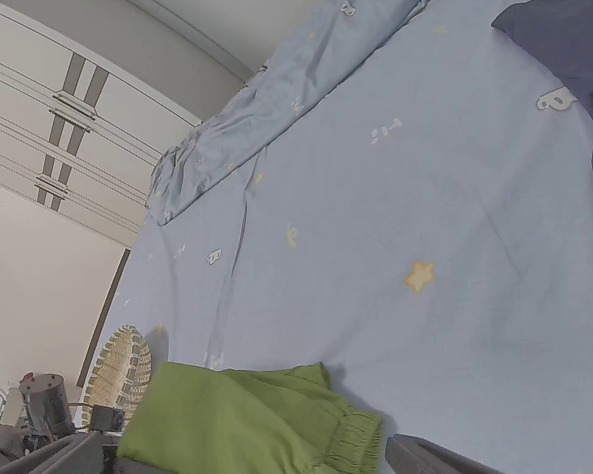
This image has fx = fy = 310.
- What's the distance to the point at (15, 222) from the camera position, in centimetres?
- 241 cm
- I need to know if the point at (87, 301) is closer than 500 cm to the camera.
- Yes
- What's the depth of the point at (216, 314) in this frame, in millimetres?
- 524 mm
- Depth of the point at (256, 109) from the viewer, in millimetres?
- 767 mm
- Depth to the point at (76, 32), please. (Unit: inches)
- 40 in
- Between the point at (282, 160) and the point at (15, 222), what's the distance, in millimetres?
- 3314 mm
